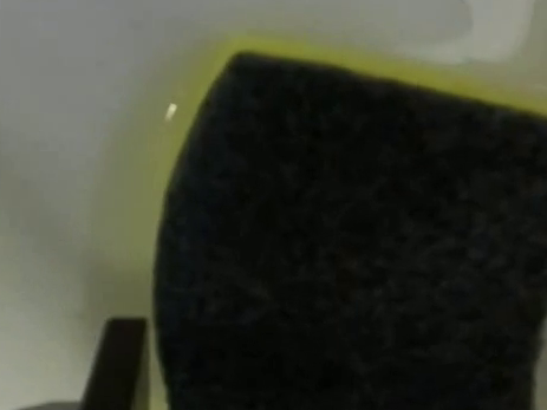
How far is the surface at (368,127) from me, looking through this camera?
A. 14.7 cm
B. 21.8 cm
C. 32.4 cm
A. 14.7 cm
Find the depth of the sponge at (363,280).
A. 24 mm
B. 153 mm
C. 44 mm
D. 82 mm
B. 153 mm
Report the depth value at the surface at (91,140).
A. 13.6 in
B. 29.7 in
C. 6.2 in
C. 6.2 in
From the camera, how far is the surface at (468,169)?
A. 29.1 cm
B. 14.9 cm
B. 14.9 cm
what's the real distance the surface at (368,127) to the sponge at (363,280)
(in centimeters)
2.7 cm
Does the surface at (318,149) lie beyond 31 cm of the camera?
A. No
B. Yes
A. No
